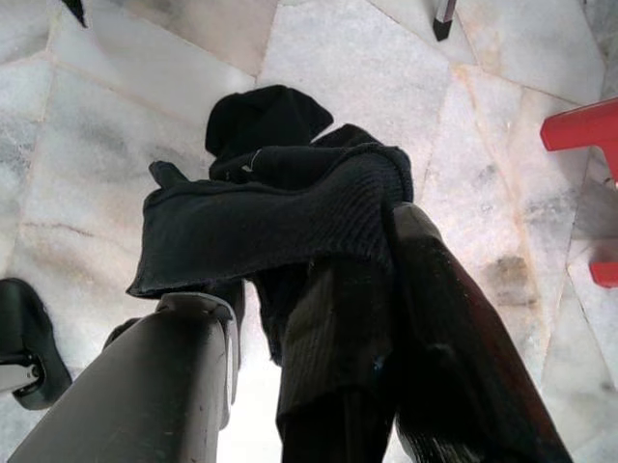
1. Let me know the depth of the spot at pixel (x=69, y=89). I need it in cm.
About 55.2 cm.
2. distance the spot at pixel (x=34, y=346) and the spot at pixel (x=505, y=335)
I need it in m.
0.650 m
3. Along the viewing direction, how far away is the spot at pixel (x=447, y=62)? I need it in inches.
26.1 in.
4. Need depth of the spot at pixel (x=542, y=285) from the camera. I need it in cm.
It's about 73.2 cm away.
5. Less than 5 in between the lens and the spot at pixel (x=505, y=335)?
Yes.
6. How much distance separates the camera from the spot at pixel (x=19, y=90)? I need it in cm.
54.0 cm.
